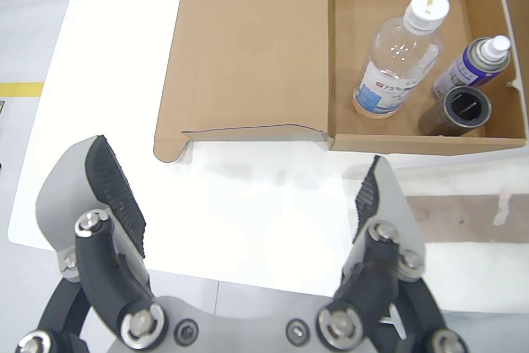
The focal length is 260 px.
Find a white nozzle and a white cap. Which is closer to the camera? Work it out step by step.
White nozzle: at (498, 47), depth ≈ 25.0 cm
White cap: at (428, 12), depth ≈ 20.1 cm
Depths: 20.1 < 25.0
Closer: white cap
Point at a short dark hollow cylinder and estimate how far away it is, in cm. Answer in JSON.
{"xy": [457, 113], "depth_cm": 30.0}
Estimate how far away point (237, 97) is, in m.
0.385
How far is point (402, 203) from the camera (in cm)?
9.8
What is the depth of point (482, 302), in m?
0.296
